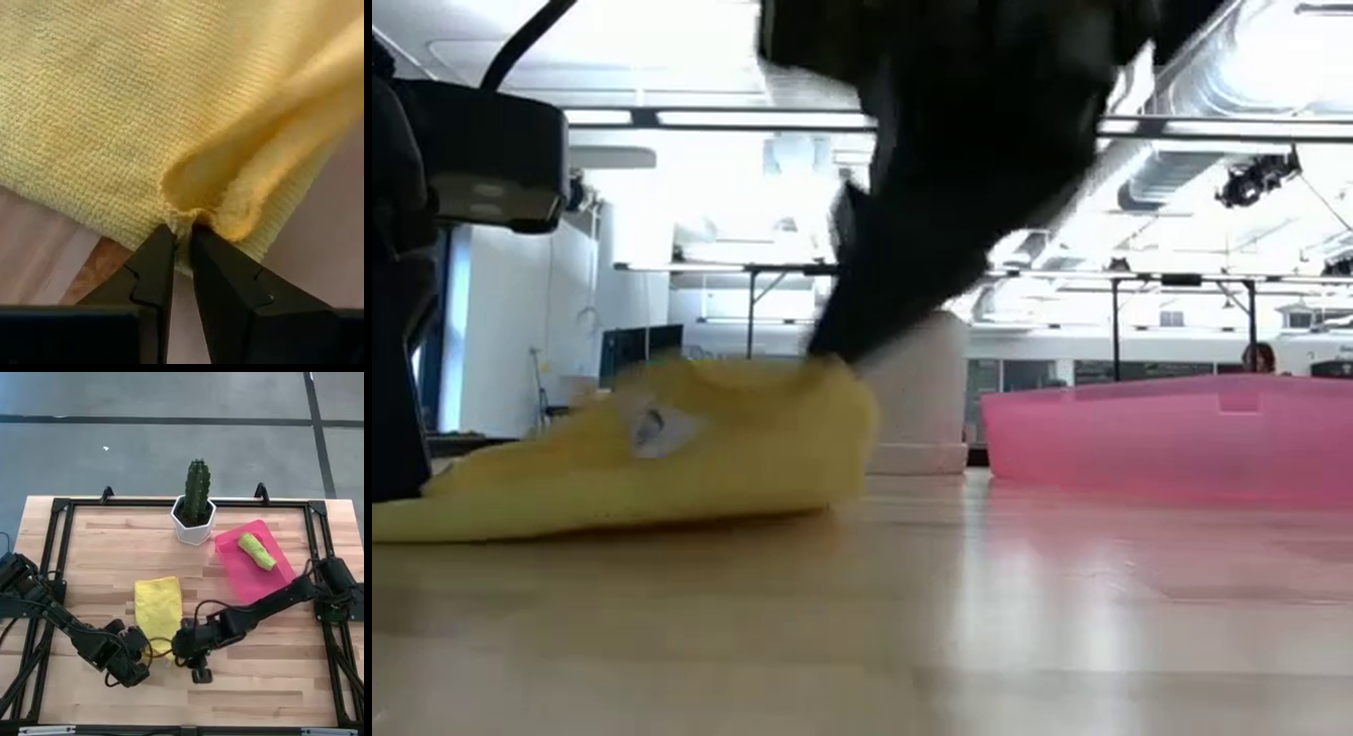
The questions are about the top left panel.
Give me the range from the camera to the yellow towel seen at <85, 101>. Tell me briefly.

From where the picture was taken, the yellow towel seen at <85, 101> is about 103mm away.

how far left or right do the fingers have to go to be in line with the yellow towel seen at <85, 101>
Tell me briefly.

Measured left/right from the fingertips, the yellow towel seen at <85, 101> sits 33mm left.

